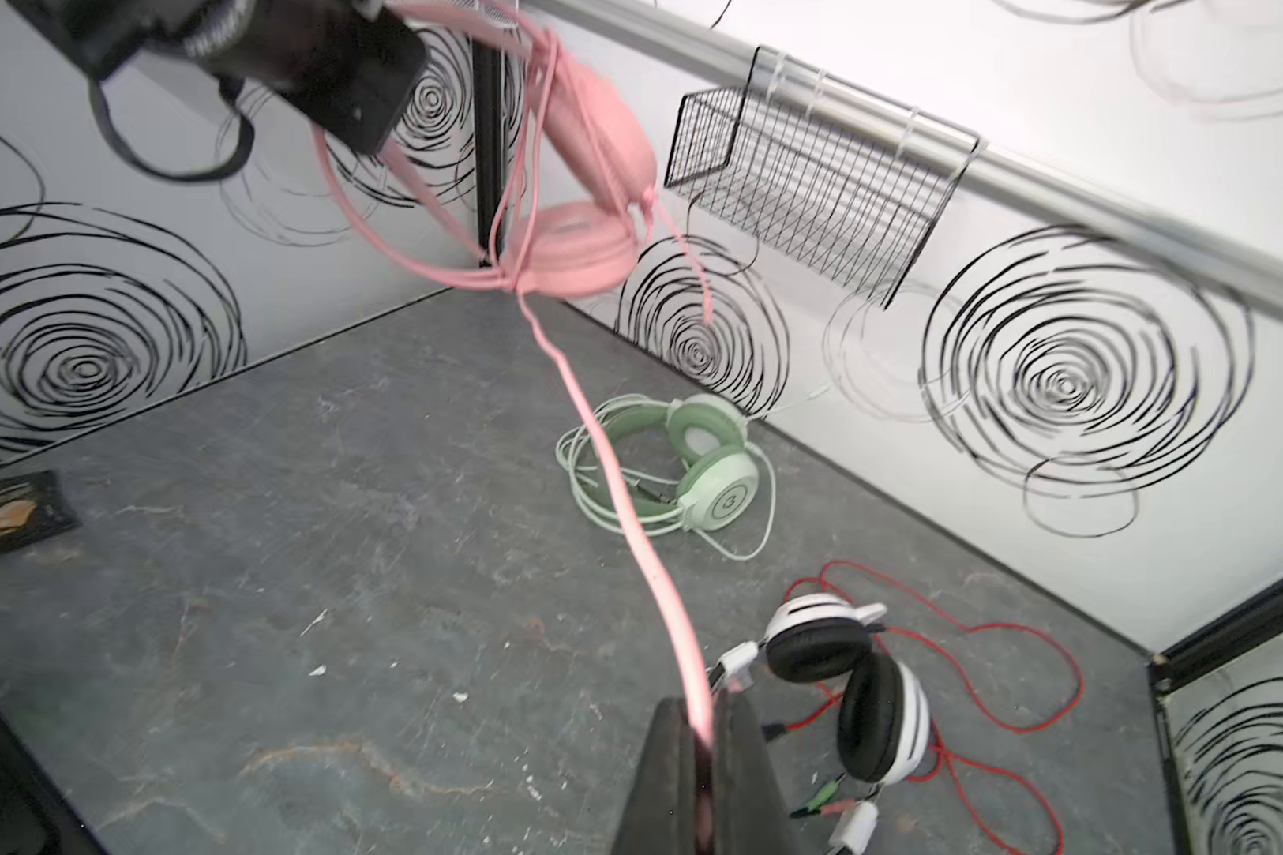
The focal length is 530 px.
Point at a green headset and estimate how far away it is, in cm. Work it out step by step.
Pixel: (698, 503)
Edge pixels: (669, 402), (732, 559)
Span in the image = √((732 - 669)² + (559 - 402)²) = 169 px
Real span ≈ 20.1 cm
Distance from the camera = focal length · real span / span in the image = 530 · 20.1 / 169 = 63.0 cm
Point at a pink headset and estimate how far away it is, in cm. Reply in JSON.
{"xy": [572, 246], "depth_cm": 39.5}
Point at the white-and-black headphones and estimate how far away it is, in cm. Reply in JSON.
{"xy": [819, 634], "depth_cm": 47.4}
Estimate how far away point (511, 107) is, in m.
0.85
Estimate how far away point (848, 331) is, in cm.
74.0
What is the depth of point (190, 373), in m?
0.66
